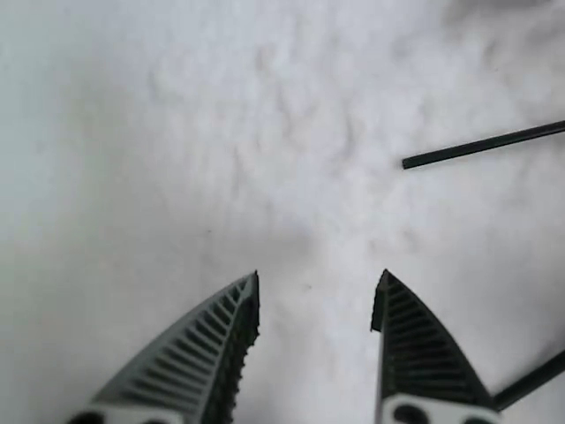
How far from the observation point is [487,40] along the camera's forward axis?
0.523ft

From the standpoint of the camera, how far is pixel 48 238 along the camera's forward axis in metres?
0.186

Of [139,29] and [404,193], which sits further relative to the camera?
[139,29]

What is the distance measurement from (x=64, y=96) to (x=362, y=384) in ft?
0.607

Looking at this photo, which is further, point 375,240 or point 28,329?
point 28,329

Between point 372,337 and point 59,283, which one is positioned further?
point 59,283

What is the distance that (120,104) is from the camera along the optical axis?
0.185 m

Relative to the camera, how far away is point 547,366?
14.7cm

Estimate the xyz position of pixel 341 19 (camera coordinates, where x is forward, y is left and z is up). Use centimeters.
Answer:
(17.0, -2.5, 8.1)

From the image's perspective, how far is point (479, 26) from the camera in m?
0.160

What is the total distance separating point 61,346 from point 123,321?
32 millimetres

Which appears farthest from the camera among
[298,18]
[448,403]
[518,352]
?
[298,18]

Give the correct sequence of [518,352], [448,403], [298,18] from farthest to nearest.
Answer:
[298,18], [518,352], [448,403]

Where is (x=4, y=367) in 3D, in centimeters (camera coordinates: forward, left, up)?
(18.5, 12.9, -7.3)

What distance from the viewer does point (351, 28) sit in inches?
6.65

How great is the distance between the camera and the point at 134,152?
0.182 metres

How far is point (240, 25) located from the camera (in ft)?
0.582

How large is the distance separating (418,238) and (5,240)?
0.188 metres

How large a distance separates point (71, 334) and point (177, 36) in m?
0.143

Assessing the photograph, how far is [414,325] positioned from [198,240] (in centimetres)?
10.2

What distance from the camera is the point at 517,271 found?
0.496 ft

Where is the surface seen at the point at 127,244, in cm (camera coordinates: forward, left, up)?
(17.9, 7.0, -1.4)

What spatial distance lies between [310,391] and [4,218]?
162 mm
